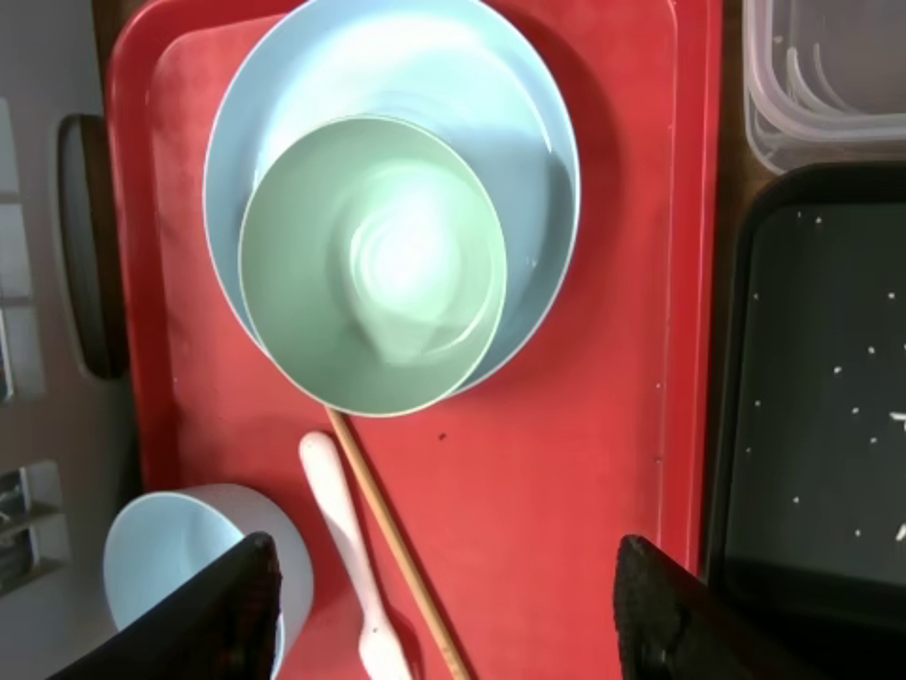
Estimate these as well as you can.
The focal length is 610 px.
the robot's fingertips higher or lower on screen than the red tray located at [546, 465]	lower
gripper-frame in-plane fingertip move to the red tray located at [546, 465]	45 millimetres right, 98 millimetres down
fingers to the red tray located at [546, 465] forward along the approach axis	160 millimetres
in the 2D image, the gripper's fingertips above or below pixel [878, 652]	above
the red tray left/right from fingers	45 millimetres right
